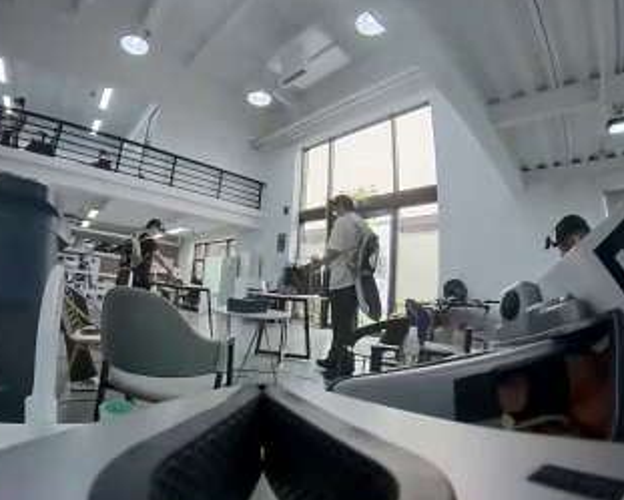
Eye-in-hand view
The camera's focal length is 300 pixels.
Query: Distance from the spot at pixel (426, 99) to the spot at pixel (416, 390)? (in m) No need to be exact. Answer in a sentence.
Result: It comes to 5.8 m.
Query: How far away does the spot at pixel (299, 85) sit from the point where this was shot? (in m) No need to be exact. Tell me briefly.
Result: 5.8 m or so.
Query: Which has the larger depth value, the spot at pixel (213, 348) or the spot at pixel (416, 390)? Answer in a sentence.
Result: The farther one is the spot at pixel (213, 348).
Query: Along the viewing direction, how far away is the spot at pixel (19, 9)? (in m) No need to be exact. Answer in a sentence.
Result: Its depth is about 2.7 m.
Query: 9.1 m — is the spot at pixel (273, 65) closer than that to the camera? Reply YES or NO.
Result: YES
